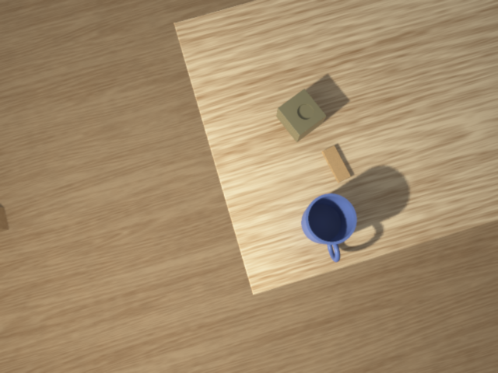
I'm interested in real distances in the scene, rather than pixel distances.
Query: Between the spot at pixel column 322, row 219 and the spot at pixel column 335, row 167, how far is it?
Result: 0.112 meters
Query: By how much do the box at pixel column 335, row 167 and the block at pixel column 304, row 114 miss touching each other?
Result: 0.048 meters
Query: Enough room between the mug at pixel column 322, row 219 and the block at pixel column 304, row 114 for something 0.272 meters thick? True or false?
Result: false
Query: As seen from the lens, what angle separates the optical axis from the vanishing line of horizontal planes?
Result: 81°
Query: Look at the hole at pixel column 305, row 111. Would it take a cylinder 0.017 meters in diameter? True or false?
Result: true
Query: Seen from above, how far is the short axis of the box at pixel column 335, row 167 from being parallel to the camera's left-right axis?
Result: 23°
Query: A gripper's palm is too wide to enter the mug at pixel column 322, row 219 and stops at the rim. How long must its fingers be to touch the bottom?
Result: 0.105 meters
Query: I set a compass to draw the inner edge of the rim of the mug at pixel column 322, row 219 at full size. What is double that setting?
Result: 0.084 meters
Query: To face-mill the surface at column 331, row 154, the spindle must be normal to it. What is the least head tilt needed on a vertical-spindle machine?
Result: 0°
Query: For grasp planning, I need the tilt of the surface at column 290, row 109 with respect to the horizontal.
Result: 0°
